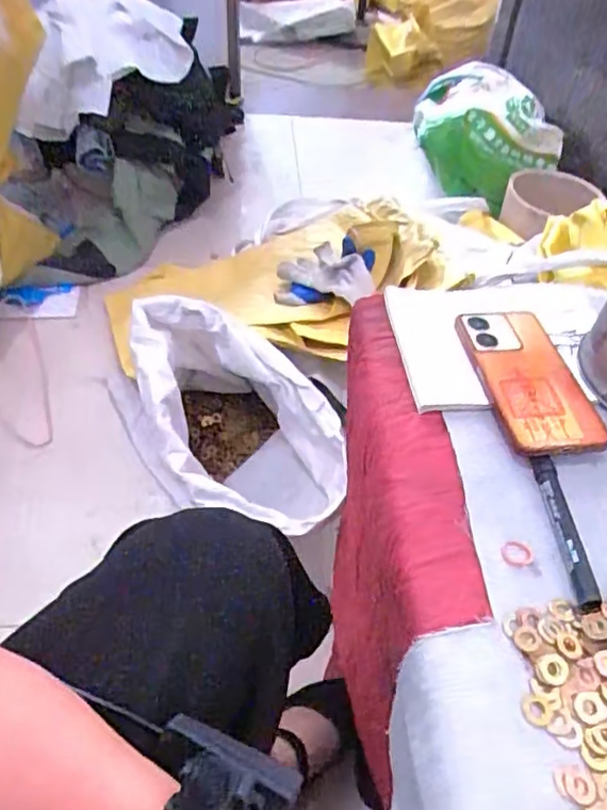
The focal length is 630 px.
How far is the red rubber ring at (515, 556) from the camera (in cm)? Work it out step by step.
Edge pixels: (501, 555), (533, 555)
Real size ≈ 2.2 cm
Apparent size = 533 - 501 = 32 px
Distance = focal length · real size / apparent size = 630 · 2.2 / 32 = 43.3 cm
